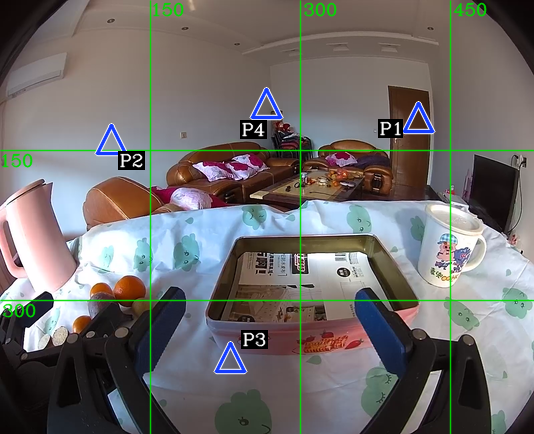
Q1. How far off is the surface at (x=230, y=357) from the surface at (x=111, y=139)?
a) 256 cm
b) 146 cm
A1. a

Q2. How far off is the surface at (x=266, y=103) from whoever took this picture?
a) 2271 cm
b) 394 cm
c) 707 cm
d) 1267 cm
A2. b

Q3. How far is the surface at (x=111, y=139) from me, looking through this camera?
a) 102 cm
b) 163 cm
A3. b

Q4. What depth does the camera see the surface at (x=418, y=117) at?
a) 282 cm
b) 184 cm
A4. a

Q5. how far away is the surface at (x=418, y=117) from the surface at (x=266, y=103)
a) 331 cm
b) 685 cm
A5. a

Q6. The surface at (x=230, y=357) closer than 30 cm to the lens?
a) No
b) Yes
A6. b

